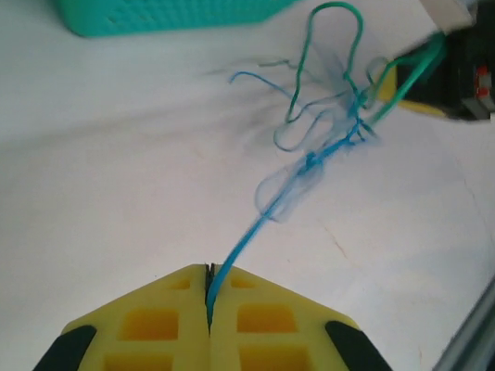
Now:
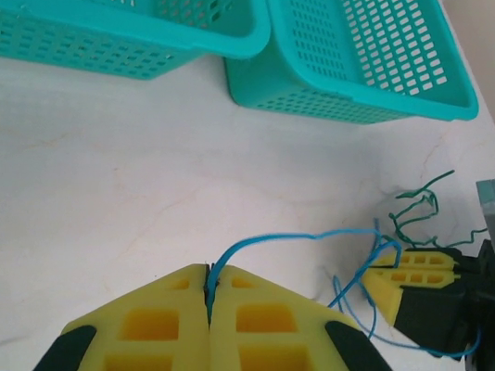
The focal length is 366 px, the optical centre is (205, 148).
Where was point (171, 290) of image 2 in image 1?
on the gripper
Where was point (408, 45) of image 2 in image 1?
out of view
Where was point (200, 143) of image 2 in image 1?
[36, 97]
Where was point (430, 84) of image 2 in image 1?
out of view
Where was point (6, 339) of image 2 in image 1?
out of view
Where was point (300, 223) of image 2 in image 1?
[201, 159]
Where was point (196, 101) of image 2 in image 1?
[20, 45]
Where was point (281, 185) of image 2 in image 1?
[165, 121]
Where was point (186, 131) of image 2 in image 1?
[11, 86]
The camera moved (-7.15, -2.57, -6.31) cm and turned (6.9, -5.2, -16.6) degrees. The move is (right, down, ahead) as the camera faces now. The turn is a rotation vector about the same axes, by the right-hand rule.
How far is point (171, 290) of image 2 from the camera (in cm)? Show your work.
Same point in image 1: it moves with the camera, so can't triangulate
Depth by eye ≈ 7.7 cm
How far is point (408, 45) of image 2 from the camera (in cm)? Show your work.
Same point in image 1: out of view, so can't triangulate
Depth by eye ≈ 40.5 cm
